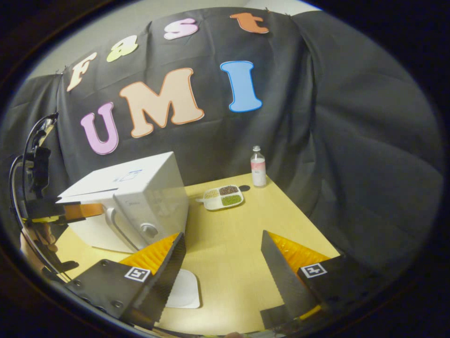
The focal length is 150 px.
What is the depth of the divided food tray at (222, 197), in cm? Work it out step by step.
Physical span ≈ 16.8 cm
Edges: (202, 201), (242, 193)
Span in the image = √((242 − 202)² + (201 − 193)²) = 41 px
Depth = focal length × physical span / span in the image = 150 × 16.8 / 41 = 61.5 cm
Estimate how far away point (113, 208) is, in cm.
27.3
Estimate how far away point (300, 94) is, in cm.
60.5
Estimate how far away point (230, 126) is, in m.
0.675
